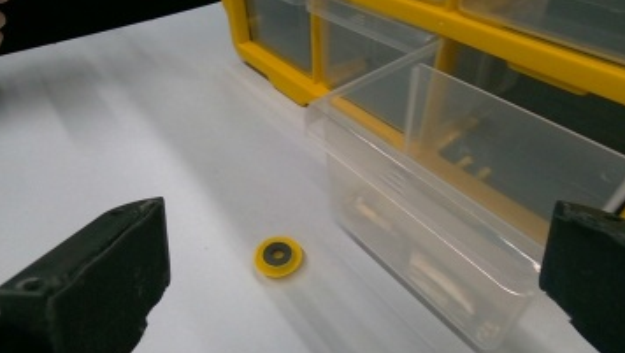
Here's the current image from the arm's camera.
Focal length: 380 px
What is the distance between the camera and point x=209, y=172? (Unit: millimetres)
297
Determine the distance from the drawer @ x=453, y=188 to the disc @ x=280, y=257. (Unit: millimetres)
132
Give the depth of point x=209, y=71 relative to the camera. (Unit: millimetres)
422
